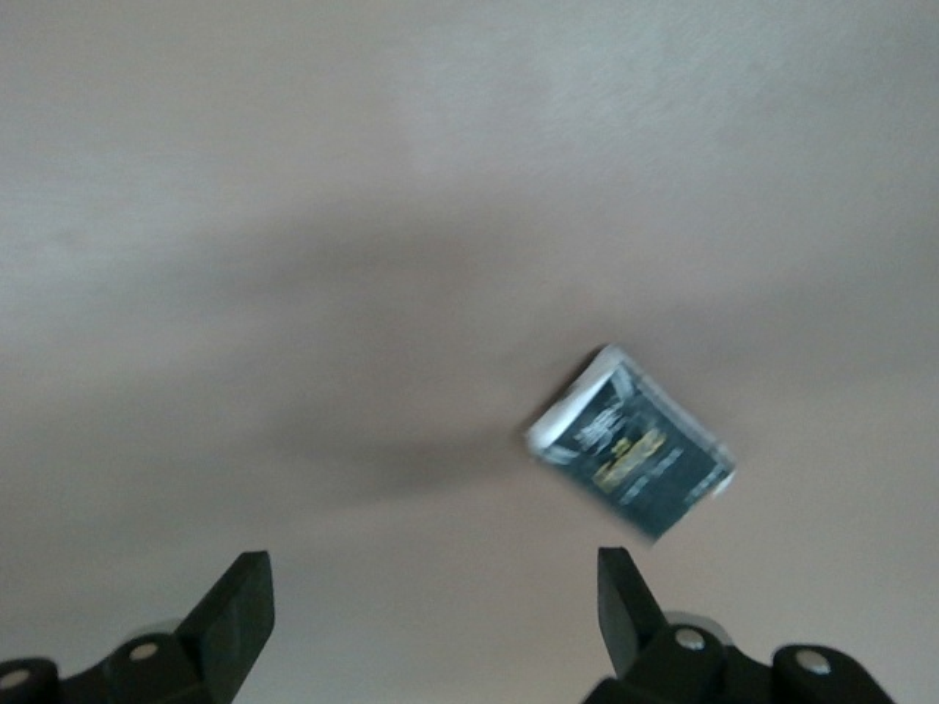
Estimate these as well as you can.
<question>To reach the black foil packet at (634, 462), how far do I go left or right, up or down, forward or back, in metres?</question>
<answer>0.084 m right, 0.001 m up, 0.090 m forward</answer>
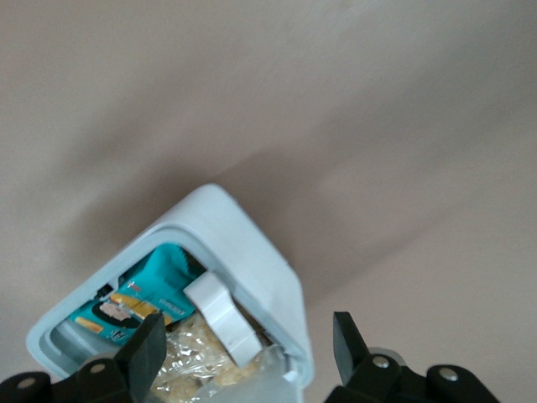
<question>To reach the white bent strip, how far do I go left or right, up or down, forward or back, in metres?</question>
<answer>0.017 m left, 0.010 m down, 0.017 m forward</answer>
